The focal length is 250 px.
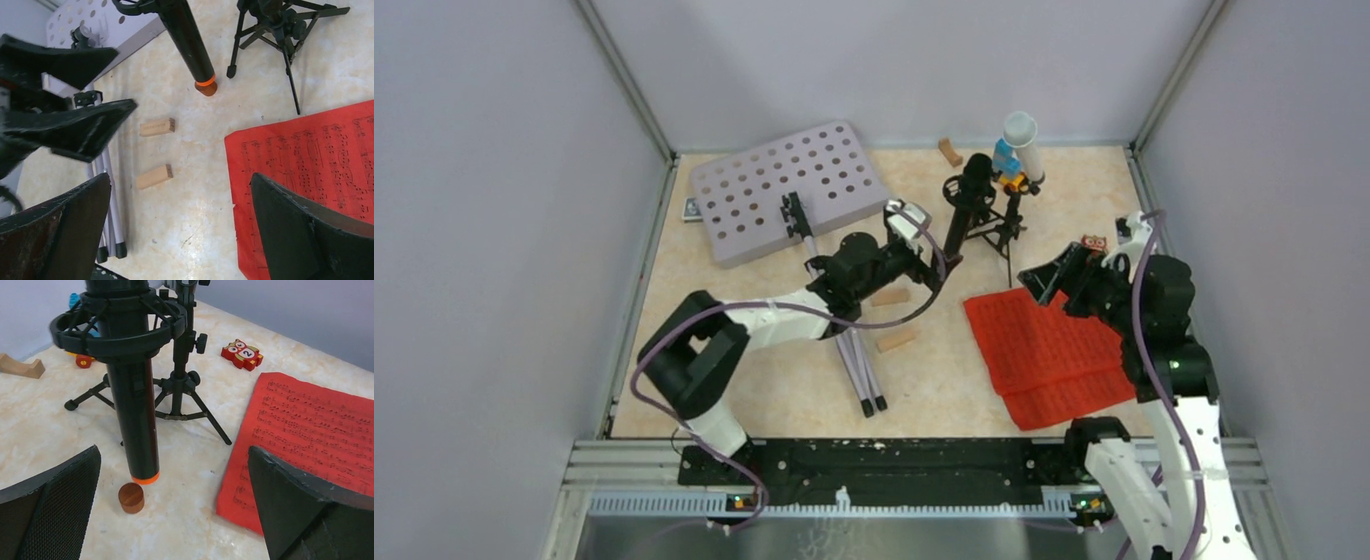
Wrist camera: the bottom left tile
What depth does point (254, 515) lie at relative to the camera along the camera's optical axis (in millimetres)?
309

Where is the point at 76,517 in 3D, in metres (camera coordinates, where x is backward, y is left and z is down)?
(-0.109, 0.049, 0.043)

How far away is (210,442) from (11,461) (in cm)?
28.1

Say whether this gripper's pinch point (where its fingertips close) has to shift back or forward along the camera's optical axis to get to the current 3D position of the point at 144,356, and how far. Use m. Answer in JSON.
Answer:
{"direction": "forward", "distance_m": 0.025}

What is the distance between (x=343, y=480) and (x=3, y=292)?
603mm

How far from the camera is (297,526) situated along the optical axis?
0.305 feet

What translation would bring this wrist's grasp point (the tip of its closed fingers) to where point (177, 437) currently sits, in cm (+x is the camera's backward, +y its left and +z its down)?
(-23.0, 0.6, 0.7)

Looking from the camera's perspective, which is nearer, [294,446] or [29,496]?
[29,496]

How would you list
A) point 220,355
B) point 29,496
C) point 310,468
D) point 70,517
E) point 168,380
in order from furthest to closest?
point 220,355
point 310,468
point 168,380
point 70,517
point 29,496

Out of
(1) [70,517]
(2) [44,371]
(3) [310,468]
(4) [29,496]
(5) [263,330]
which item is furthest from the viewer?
(5) [263,330]

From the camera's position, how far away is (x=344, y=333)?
55.2 cm

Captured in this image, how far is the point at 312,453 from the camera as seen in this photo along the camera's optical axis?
1.244 ft

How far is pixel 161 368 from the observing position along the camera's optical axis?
0.473 metres

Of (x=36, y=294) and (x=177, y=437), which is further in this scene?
(x=36, y=294)

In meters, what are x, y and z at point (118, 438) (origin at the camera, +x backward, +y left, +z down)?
(-0.369, 0.102, 0.027)

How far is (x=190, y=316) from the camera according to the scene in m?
0.256

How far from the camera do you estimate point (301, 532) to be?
90mm

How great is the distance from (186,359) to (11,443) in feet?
0.912

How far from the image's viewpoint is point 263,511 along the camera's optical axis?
0.413ft

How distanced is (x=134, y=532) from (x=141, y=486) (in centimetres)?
5.8

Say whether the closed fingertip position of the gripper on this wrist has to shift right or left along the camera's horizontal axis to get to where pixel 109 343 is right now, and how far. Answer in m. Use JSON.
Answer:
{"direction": "left", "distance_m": 0.037}

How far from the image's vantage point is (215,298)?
0.679 meters

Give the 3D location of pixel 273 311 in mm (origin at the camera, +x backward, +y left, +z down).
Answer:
(-611, -205, -259)

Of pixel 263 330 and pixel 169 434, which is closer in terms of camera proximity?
pixel 169 434

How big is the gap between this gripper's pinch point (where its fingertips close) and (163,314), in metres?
0.098

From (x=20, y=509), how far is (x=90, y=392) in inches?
12.58

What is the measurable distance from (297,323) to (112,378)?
1.784 ft
